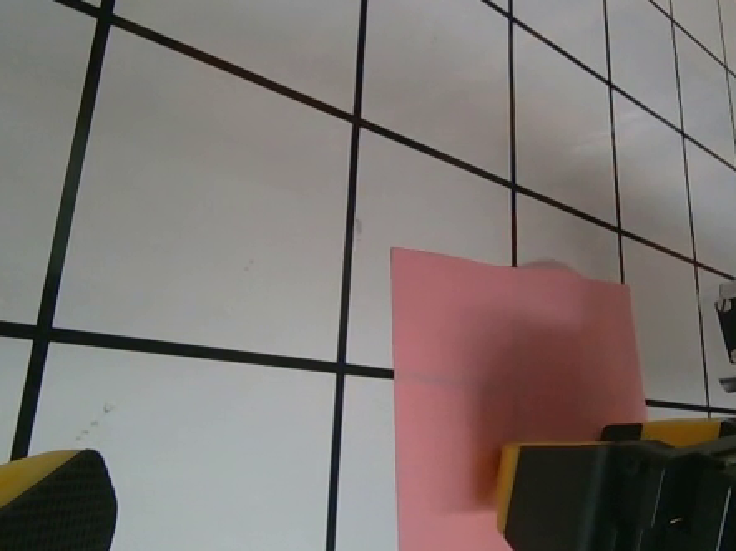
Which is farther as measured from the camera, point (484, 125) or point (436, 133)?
point (484, 125)

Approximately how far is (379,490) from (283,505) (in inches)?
1.60

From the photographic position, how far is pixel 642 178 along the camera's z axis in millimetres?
414

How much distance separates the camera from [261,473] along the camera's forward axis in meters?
0.22

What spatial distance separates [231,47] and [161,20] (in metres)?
0.03

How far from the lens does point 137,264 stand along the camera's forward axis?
0.665 feet

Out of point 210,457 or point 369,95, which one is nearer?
point 210,457

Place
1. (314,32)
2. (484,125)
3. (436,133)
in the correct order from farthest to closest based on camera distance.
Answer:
(484,125) → (436,133) → (314,32)

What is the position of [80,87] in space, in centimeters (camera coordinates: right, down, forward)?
(-8.6, -5.7, 20.0)

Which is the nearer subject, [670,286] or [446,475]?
[446,475]

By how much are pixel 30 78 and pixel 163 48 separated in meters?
0.04

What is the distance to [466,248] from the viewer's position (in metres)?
0.30

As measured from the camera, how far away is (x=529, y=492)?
24.6 centimetres

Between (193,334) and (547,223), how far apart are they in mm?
202

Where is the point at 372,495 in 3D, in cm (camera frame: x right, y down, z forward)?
(0.2, 8.0, 24.3)

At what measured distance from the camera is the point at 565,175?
35.8 cm

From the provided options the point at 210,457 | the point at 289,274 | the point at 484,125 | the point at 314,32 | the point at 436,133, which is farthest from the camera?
the point at 484,125

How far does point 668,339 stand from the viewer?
0.40m

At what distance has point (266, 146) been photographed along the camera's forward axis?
0.24 meters

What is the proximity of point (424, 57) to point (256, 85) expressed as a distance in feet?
0.31

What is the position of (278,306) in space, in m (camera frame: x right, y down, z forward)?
(-0.031, 0.010, 0.231)

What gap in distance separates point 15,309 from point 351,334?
11.1 cm

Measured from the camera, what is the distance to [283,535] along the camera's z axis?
219mm
